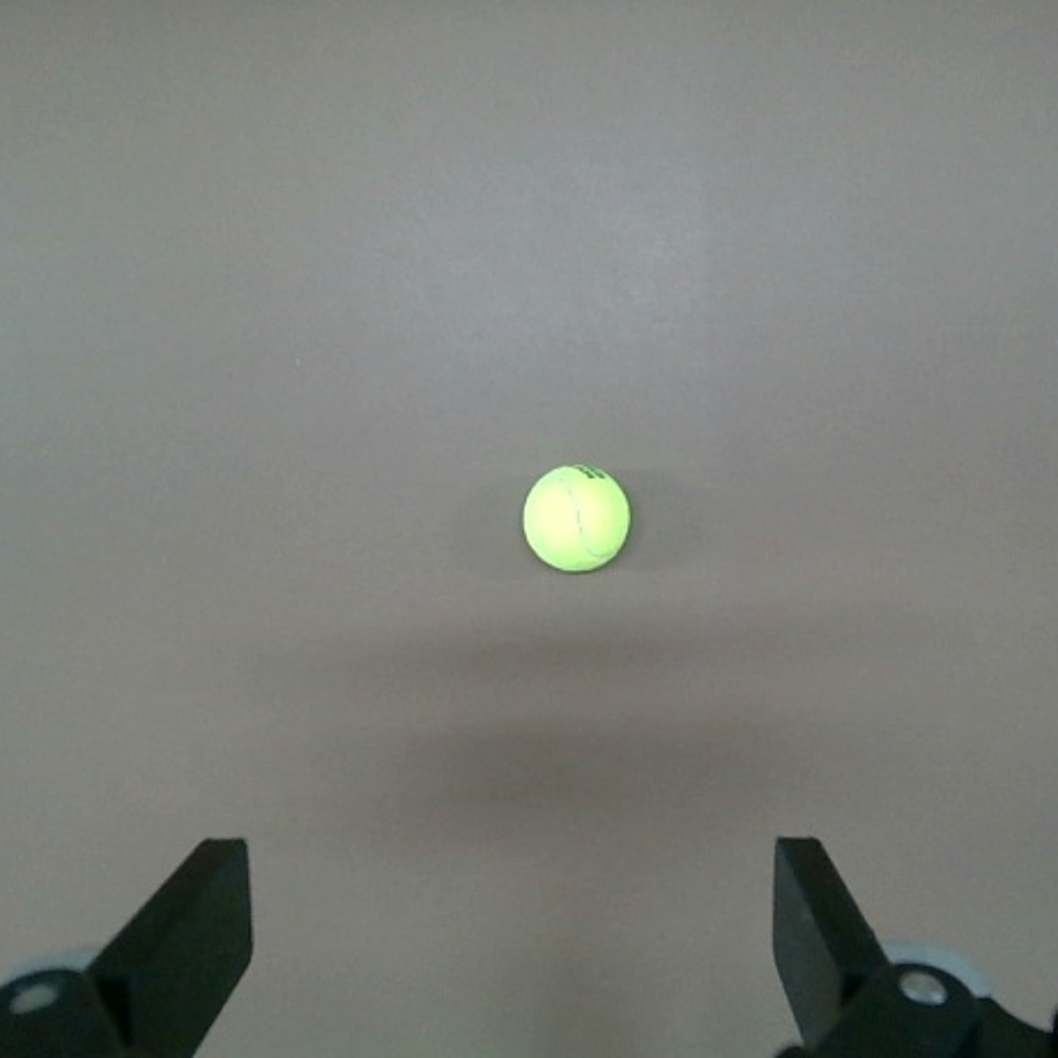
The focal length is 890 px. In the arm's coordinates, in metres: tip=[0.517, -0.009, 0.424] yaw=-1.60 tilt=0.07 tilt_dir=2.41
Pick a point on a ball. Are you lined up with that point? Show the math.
Ball: pixel (576, 518)
Going straight down, the gripper lands at: (582, 531)
Offset right in the image ≈ -0.003 m
Offset up in the image ≈ 0.008 m
Image right, in the arm's axes = (cos(yaw), sin(yaw)) = (cos(-1.60), sin(-1.60)) = (-0.029, -1.000)
Image up, in the arm's axes = (-sin(yaw), cos(yaw)) = (1.000, -0.029)
Move = offset right × image right + offset up × image up = -0.003 × (-0.029, -1.000) + 0.008 × (1.000, -0.029) = (0.008, 0.003) m
Target = tip + move = (0.517, -0.009) + (0.008, 0.003) = (0.525, -0.006) m
Distance to move = √(0.008² + 0.003²) = 0.009 m
Lined up (within 0.02 m)? 0.009 < 0.02, so yes
